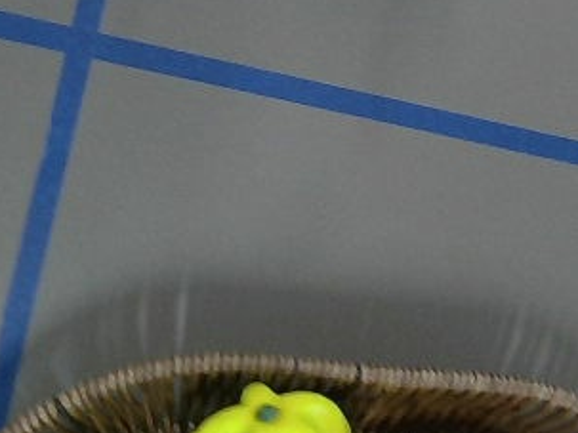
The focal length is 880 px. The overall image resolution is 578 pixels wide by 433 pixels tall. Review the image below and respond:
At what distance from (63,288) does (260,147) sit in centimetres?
9.2

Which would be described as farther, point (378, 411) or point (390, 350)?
point (390, 350)

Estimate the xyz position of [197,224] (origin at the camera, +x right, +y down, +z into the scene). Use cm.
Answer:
(-3.6, 0.3, 33.9)

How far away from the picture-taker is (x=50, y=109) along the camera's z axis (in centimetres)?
32.3

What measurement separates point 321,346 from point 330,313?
0.044 ft

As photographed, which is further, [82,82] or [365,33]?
[365,33]

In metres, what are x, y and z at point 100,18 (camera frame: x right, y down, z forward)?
(-0.071, -0.074, 0.323)

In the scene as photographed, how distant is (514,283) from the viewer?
1.219ft

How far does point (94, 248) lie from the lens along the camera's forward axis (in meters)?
0.331

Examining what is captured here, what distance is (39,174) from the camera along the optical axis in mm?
324

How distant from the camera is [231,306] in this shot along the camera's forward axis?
13.61 inches

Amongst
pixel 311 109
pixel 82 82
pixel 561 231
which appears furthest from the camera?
pixel 561 231

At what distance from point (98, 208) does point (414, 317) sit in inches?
5.30

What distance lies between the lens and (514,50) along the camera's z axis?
361 mm

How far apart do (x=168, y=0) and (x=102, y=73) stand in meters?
0.037

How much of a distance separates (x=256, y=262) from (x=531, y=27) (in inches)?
5.79

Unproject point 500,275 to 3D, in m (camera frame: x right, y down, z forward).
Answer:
(0.087, 0.024, 0.370)

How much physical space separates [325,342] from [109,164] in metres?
0.111

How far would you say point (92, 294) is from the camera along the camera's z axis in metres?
0.333

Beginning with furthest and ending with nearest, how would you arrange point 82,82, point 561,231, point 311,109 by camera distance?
point 561,231, point 311,109, point 82,82

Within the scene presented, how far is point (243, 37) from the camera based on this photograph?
0.336m

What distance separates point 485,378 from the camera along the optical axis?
1.055ft

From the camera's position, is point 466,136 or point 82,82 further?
point 466,136
